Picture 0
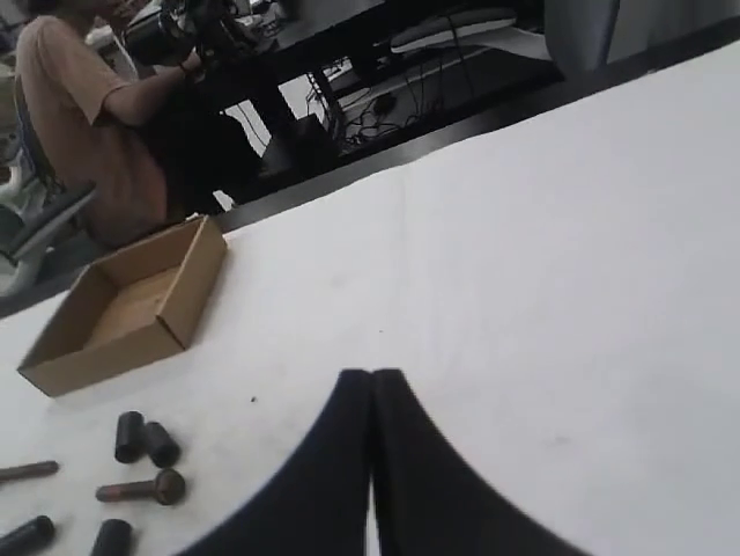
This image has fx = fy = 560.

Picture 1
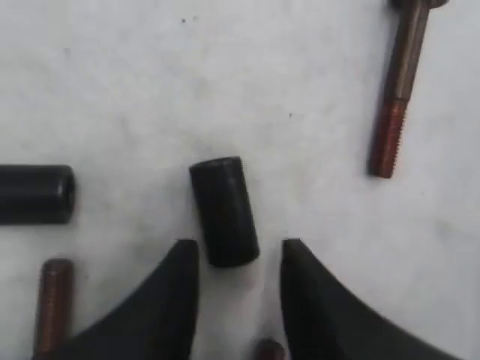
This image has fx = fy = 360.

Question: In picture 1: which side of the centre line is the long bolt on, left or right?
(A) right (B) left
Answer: A

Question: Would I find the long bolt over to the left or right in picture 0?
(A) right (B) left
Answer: B

